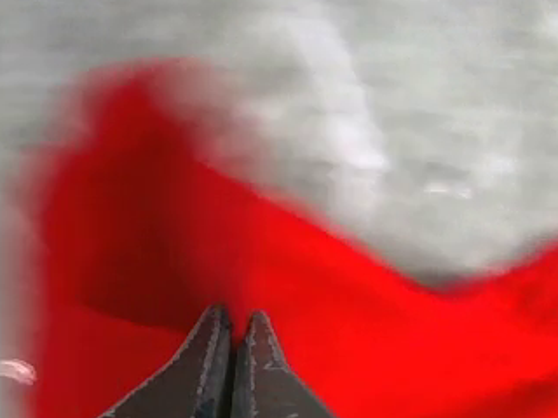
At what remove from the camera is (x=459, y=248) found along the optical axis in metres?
0.28

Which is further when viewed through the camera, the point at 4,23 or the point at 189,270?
the point at 189,270

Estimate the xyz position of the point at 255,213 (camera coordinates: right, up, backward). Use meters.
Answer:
(-0.008, -0.002, -0.244)

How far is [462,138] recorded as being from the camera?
27.9 centimetres

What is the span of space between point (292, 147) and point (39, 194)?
8.9cm

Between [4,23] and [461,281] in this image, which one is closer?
[4,23]

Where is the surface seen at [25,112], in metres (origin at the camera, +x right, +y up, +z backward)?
(-0.078, 0.030, -0.210)

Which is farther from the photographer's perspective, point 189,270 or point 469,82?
point 469,82

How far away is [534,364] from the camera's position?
30.4 centimetres

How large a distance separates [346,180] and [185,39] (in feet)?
0.26

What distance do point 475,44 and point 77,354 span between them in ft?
0.63

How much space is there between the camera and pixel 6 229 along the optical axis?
21.1 cm

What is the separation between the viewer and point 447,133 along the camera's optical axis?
275mm

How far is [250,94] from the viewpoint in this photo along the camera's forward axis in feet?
0.79

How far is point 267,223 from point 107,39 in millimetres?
83

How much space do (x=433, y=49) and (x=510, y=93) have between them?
0.139 ft

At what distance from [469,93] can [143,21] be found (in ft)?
0.44

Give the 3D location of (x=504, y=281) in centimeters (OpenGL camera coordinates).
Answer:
(9.7, -3.1, -29.3)

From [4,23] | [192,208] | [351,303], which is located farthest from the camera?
[351,303]

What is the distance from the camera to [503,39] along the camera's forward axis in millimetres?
281

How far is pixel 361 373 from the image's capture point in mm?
270

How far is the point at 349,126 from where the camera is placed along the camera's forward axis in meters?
0.26

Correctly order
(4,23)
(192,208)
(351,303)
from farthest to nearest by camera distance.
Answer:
(351,303)
(192,208)
(4,23)
